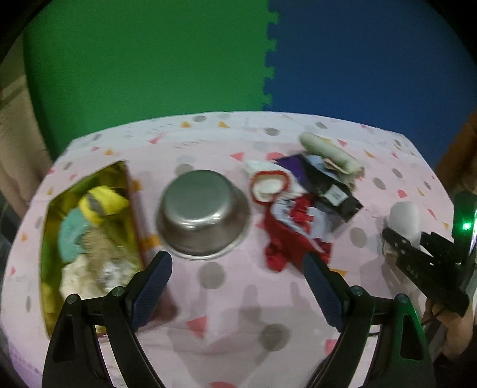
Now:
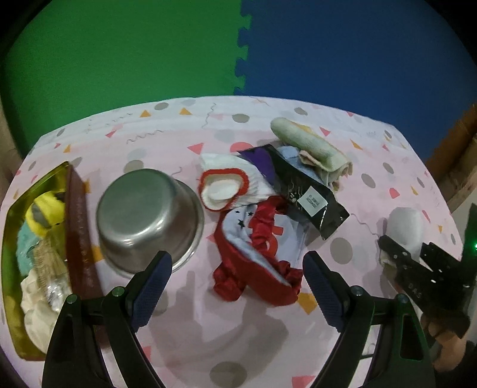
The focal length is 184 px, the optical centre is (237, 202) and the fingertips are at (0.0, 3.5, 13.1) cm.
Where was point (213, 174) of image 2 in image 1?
[262, 174]
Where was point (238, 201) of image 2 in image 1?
[280, 195]
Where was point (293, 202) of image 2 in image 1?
[321, 197]
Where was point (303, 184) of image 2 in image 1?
[327, 183]
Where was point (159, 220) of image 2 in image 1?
[219, 209]
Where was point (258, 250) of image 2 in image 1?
[299, 230]
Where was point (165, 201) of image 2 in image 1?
[223, 194]
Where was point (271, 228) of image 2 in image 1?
[305, 216]
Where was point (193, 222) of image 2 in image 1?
[244, 213]
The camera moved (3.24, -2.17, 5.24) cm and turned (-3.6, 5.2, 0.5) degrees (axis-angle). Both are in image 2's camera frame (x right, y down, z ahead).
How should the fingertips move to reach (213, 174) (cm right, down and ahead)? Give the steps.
In image 1: (262, 174)
Lens distortion: small
Without the rotation = (262, 174) rotated by (3.6, -5.2, -0.5) degrees = (245, 162)
Shift in x = 245 - 213 = 32 px
Pixels from centre = 245 - 237 = 8 px
Depth = (focal length * move right - pixels from centre * move ahead) / shift = (184 * 3.24 - 8 * 5.24) / 32 = (596.16 - 41.92) / 32 = 554.24 / 32 = 17.3 cm
Right of the camera = (x - centre x) * depth / focal length = (213 - 237) * 17.3 / 184 = -2.3 cm
Down from the camera = (y - centre y) * depth / focal length = (174 - 202) * 17.3 / 184 = -2.6 cm
Offset = (right, down, depth) - fingertips = (-2.3, -2.6, 17.3) - (0.0, 3.5, 13.1) = (-2.3, -6.1, 4.2) cm
Between the fingers? no
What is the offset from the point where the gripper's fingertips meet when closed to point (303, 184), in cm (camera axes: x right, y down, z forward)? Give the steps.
In image 1: (327, 183)
Lens distortion: small
Without the rotation = (327, 183) rotated by (3.6, -5.2, -0.5) degrees = (308, 171)
Shift in y = 171 - 184 = -13 px
Pixels from centre = 171 - 202 = -31 px
Depth = (focal length * move down - pixels from centre * move ahead) / shift = (184 * (-2.17) - (-31) * 5.24) / (-13) = (-399.28 - (-162.44)) / (-13) = -236.84 / (-13) = 18.2 cm
Right of the camera: about 6.8 cm
Down from the camera: about -2.0 cm
Offset = (right, down, depth) - fingertips = (6.8, -2.0, 18.2) - (0.0, 3.5, 13.1) = (6.8, -5.5, 5.1) cm
Between the fingers? no
